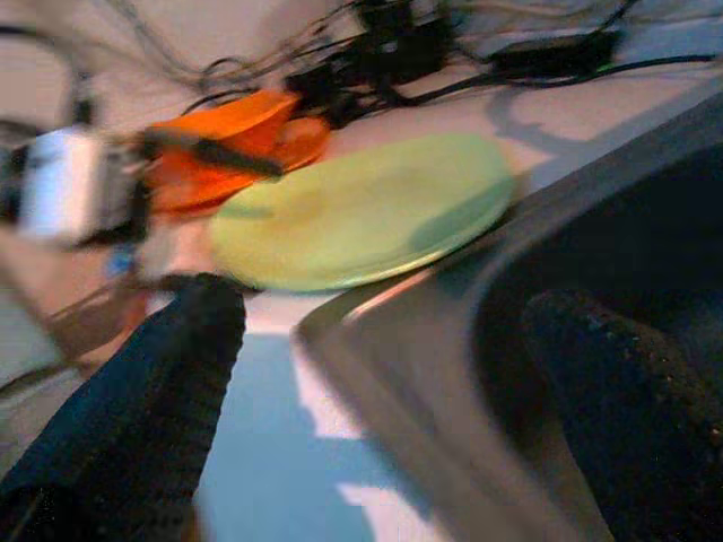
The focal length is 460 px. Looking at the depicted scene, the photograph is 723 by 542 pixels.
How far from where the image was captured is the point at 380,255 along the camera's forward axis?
0.272 meters

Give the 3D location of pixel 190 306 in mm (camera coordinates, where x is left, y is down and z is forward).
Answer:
(31, 8, 82)

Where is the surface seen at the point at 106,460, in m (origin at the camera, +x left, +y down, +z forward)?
(0.032, 0.025, 0.056)

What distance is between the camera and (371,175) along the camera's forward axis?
403 millimetres

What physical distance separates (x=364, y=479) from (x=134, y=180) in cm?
17.2

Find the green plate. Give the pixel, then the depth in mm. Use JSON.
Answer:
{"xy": [363, 209], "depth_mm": 348}

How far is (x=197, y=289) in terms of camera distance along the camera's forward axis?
0.089 m

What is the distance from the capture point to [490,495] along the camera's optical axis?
14.7 cm

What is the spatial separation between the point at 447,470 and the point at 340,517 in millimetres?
40

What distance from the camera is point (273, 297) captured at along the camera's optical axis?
279mm

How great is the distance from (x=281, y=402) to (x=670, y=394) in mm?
170

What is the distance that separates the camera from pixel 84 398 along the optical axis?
63 mm

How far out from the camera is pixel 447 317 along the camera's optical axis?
22.8 centimetres

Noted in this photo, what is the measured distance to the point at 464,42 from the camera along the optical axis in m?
0.676

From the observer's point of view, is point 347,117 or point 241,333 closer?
point 241,333

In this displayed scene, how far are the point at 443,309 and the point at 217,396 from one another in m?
0.164

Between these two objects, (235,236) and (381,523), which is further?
(235,236)

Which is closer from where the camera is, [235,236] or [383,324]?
[383,324]
